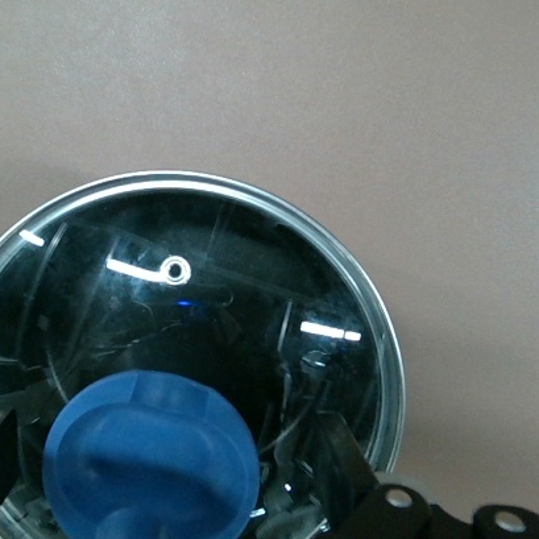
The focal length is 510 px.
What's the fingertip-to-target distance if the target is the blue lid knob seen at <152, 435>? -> 2.9 centimeters.
